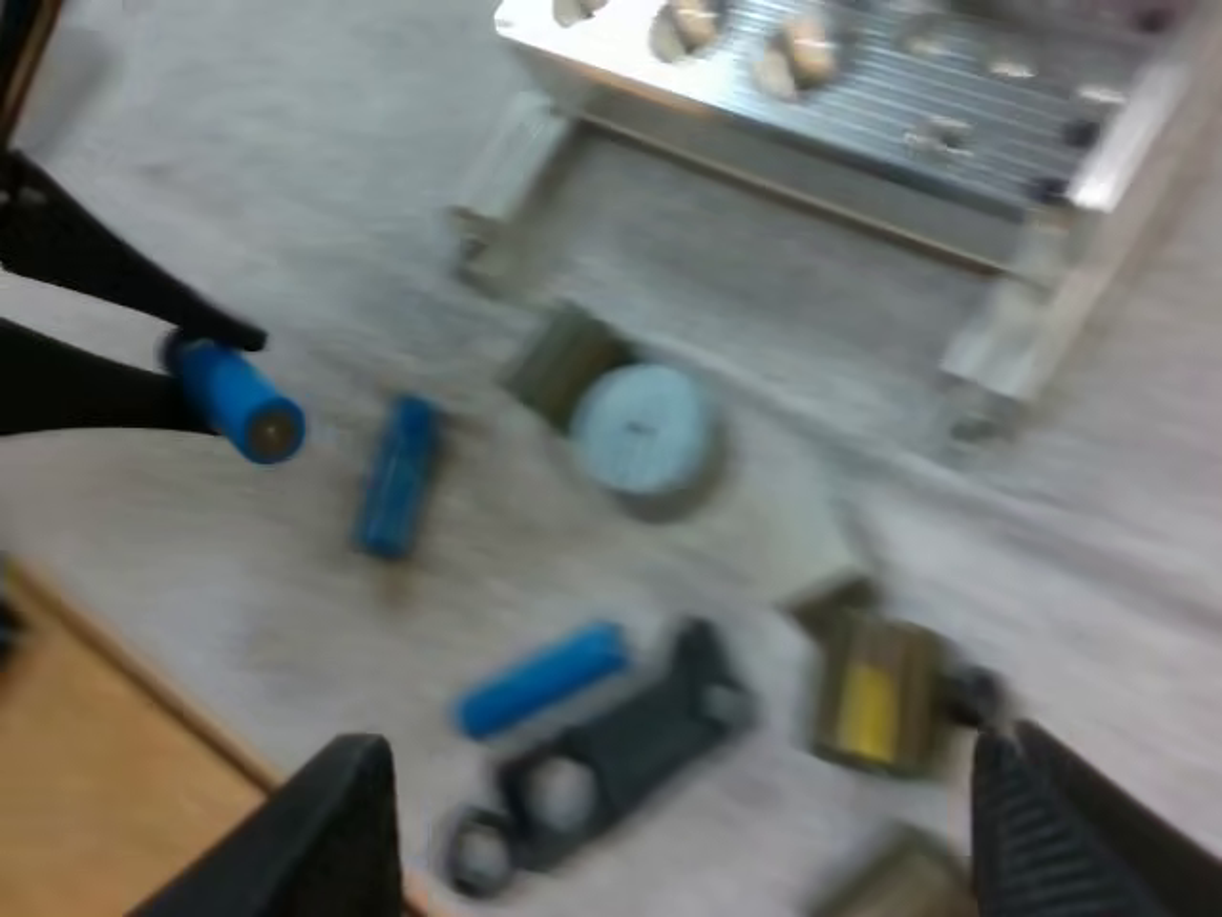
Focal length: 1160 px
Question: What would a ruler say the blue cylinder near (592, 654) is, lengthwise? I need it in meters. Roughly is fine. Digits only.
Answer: 0.07

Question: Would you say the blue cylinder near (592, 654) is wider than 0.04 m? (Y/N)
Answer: N.

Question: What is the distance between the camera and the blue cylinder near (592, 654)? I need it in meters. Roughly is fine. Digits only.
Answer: 0.40

